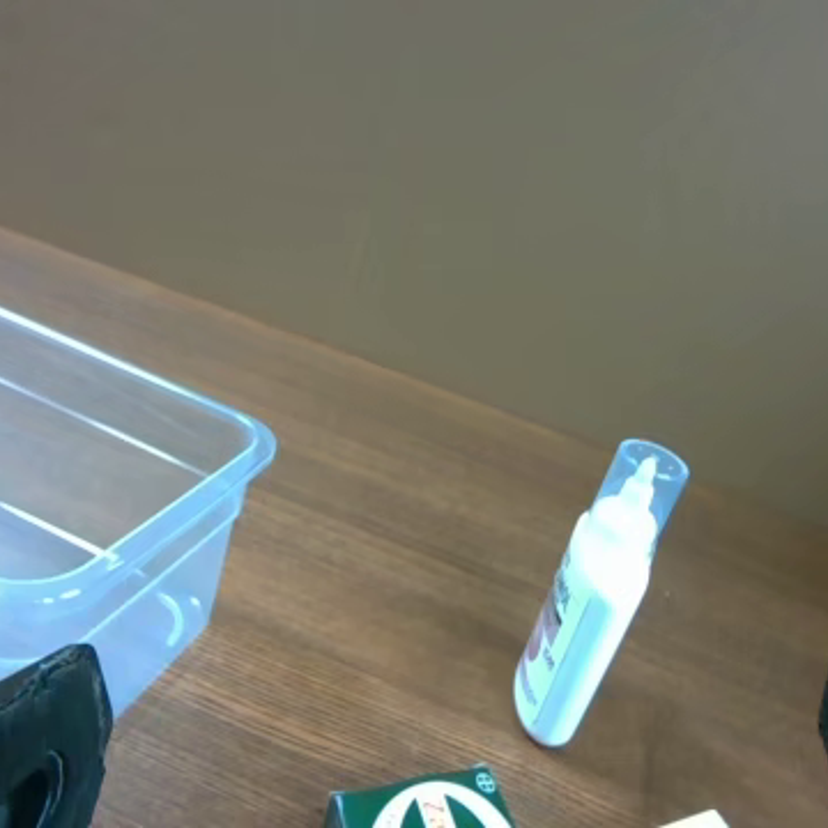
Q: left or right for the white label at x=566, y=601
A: right
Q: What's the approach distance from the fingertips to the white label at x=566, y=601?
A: 17.9 cm
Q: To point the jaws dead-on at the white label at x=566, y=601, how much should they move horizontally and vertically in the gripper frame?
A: right 3.3 cm / down 13.1 cm
